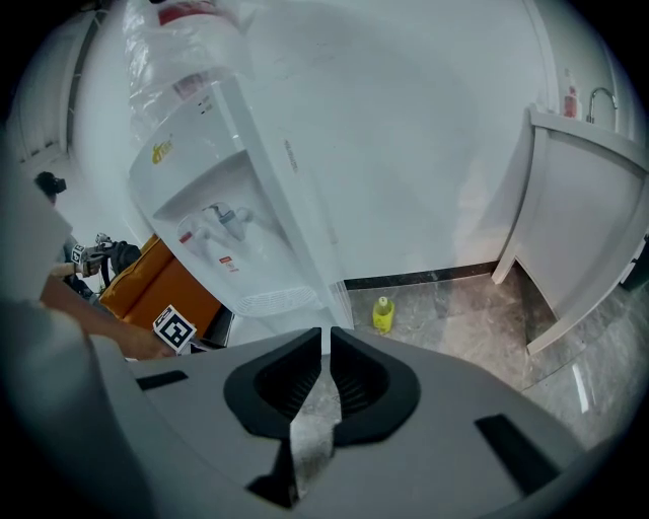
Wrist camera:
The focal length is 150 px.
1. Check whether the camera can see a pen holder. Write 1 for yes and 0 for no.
0
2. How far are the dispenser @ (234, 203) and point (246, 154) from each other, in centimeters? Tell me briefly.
Around 8.4 cm, point to point.
